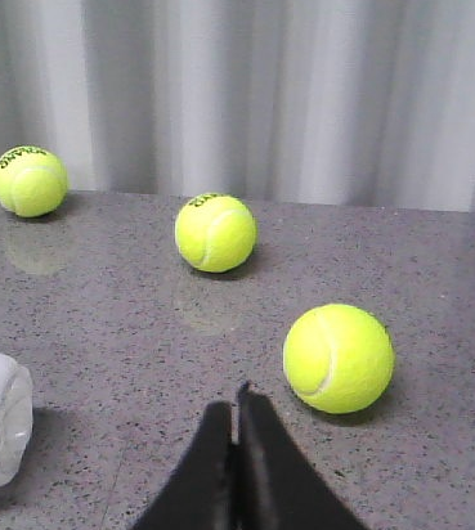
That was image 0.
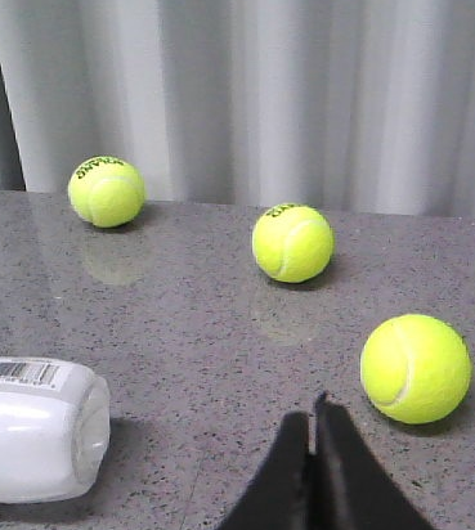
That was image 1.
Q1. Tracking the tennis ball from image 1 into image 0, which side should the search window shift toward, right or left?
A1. Left.

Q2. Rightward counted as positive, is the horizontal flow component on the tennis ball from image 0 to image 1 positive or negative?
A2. Positive.

